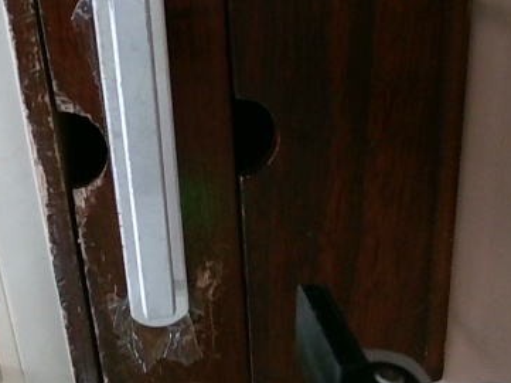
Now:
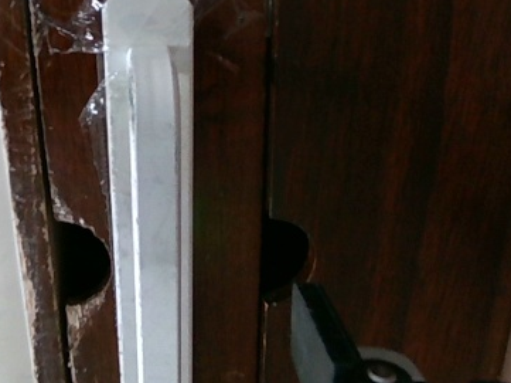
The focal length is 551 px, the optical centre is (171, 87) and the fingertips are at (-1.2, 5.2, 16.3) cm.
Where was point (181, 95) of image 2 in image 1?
out of view
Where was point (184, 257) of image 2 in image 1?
[166, 134]
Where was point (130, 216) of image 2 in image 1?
[118, 100]
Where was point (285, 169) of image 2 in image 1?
[245, 54]
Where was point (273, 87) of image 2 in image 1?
out of view
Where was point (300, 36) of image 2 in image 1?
out of view
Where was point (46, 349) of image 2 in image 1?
[58, 227]
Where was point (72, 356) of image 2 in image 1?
[81, 233]
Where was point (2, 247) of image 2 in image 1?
[15, 140]
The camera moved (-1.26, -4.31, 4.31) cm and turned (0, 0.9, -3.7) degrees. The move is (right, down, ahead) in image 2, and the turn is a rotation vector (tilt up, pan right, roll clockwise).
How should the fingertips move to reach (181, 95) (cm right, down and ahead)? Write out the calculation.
In image 1: out of view, so can't triangulate
Depth ≈ 16.9 cm
Right of the camera = (x - centre x) * depth / focal length = (181 - 171) * 16.9 / 551 = 0.3 cm
Down from the camera = (y - centre y) * depth / focal length = (95 - 87) * 16.9 / 551 = 0.2 cm
Offset = (right, down, depth) - fingertips = (0.3, 0.2, 16.9) - (-1.2, 5.2, 16.3) = (1.5, -5.0, 0.6) cm
Is that point where the fingertips would close? no
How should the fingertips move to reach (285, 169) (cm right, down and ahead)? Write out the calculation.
In image 1: (245, 54)
Lens distortion: small
Without the rotation = (245, 54) rotated by (0, -0.9, 3.7) degrees = (238, 59)
Shift in y = 59 - 169 = -110 px
Pixels from centre = 59 - 87 = -28 px
Depth = (focal length * move down - pixels from centre * move ahead) / shift = (551 * (-4.31) - (-28) * 4.31) / (-110) = (-2374.81 - (-120.68)) / (-110) = -2254.13 / (-110) = 20.5 cm
Right of the camera = (x - centre x) * depth / focal length = (285 - 171) * 20.5 / 551 = 4.2 cm
Down from the camera = (y - centre y) * depth / focal length = (169 - 87) * 20.5 / 551 = 3.1 cm
Offset = (right, down, depth) - fingertips = (4.2, 3.1, 20.5) - (-1.2, 5.2, 16.3) = (5.4, -2.1, 4.2) cm
Is that point where the fingertips would close? no
